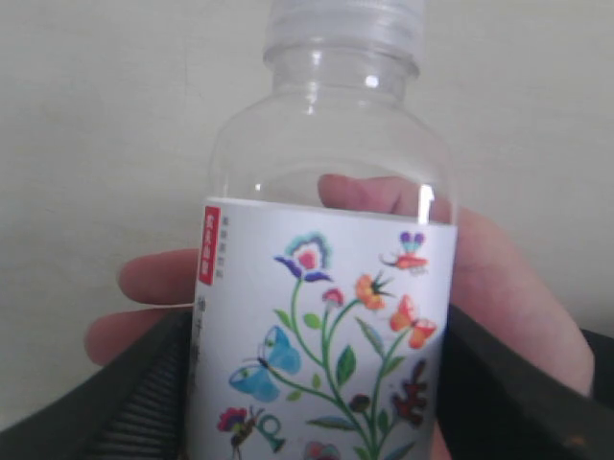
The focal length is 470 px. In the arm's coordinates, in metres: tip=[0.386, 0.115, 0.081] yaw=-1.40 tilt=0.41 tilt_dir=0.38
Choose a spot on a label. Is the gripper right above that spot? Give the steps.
Label: at (326, 317)
Spot straight below the gripper: (311, 345)
Gap right in the picture ≈ 0.004 m
Gap up in the picture ≈ 0.013 m
Picture right, in the arm's axes = (cos(yaw), sin(yaw)) = (cos(-1.40), sin(-1.40)) = (0.170, -0.985)
Picture up, in the arm's axes = (-sin(yaw), cos(yaw)) = (0.985, 0.170)
Move = gap right × picture right + gap up × picture up = 0.004 × (0.170, -0.985) + 0.013 × (0.985, 0.170) = (0.013, -0.002) m
New position = tip + move = (0.386, 0.115) + (0.013, -0.002) = (0.399, 0.113) m
Distance to move = √(0.013² + (-0.002)²) = 0.013 m
Lined up (within 0.02 m)? 0.013 < 0.02, so yes
